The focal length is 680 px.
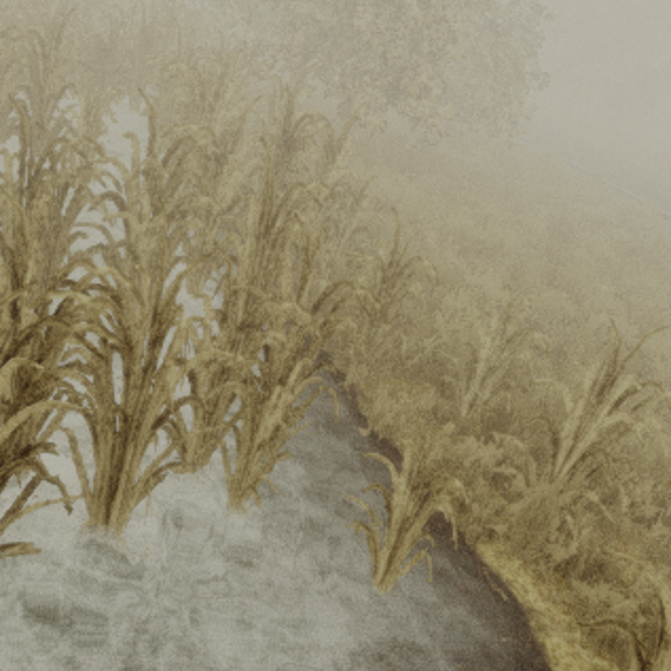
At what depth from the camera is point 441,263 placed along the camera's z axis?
801 centimetres

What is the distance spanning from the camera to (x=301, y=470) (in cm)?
491

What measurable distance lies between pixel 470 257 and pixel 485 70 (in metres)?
9.91

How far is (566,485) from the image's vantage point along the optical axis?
4.57 m

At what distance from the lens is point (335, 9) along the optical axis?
42.6 ft

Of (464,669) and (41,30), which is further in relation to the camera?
(41,30)

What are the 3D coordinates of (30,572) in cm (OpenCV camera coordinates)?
(-158, 120, 367)

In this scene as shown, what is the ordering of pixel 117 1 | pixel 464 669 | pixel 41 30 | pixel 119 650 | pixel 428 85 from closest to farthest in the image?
1. pixel 119 650
2. pixel 464 669
3. pixel 41 30
4. pixel 428 85
5. pixel 117 1

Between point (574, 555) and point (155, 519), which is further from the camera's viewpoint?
point (574, 555)

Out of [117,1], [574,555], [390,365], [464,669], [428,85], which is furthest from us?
[117,1]

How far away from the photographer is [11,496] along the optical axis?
13.2 feet

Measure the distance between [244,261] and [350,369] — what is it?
1592 mm

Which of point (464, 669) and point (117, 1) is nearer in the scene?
point (464, 669)

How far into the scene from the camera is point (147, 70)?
11.1m

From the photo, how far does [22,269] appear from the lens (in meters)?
3.31

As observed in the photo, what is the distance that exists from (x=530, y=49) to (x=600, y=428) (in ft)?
50.6

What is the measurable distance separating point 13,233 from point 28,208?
0.31 meters

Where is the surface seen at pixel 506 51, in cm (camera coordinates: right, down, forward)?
(458, -761, 1733)

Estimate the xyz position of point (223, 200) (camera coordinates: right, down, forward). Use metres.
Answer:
(-1.03, -1.26, 6.07)

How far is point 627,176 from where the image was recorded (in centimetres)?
2262

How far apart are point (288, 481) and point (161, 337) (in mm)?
1891

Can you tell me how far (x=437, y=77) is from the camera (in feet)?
41.7
